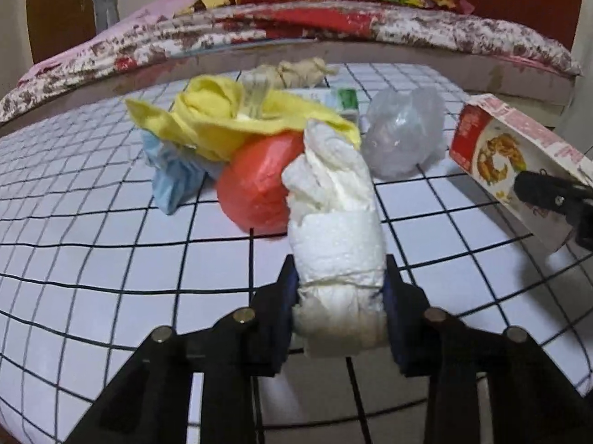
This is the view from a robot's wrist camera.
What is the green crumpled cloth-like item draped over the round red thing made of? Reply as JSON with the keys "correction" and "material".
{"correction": "The crumpled item draped over the round red thing is yellow, not green.", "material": "It looks like soft cloth or thin sheet material, but I can't tell exactly."}

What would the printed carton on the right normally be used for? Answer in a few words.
Packaging a product, probably food.

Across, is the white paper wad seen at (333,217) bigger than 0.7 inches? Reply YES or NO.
YES.

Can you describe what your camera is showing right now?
Dark gripper fingers are around a crumpled white bundle, with a loose pile of crumpled items and a printed carton on a white surface with a black grid, and patterned fabric behind.

